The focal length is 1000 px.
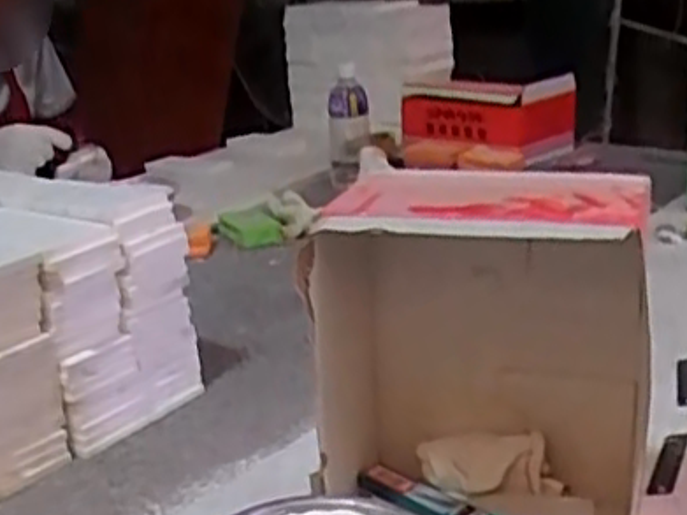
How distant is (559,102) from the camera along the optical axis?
1.902 meters

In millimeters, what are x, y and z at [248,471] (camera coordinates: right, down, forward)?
(-77, 174, 807)

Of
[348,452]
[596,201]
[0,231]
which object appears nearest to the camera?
[596,201]

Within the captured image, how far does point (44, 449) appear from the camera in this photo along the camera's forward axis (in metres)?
0.824

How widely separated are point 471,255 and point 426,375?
9.5cm

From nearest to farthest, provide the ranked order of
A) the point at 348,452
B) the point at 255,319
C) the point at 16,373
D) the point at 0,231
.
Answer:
the point at 348,452 < the point at 16,373 < the point at 0,231 < the point at 255,319

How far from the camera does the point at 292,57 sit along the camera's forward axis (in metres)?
2.174

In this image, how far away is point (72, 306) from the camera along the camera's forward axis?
2.753ft

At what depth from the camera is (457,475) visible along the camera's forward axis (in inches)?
28.13

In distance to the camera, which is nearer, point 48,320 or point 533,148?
point 48,320

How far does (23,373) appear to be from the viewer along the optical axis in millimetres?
802

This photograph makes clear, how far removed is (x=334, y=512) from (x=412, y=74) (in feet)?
4.798

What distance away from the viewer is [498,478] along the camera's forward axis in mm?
710

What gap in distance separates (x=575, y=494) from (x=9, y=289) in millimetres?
458

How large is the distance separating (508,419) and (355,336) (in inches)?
5.23

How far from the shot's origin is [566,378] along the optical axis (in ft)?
2.328

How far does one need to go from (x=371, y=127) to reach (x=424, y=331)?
44.54 inches

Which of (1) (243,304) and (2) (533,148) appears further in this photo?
(2) (533,148)

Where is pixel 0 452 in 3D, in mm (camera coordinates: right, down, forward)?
(-278, 158, 792)

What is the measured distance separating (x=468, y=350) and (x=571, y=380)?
0.073 m

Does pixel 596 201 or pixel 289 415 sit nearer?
pixel 596 201

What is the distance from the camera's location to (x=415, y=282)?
2.251 ft

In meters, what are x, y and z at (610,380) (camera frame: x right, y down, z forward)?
(0.185, 0.086, 0.711)
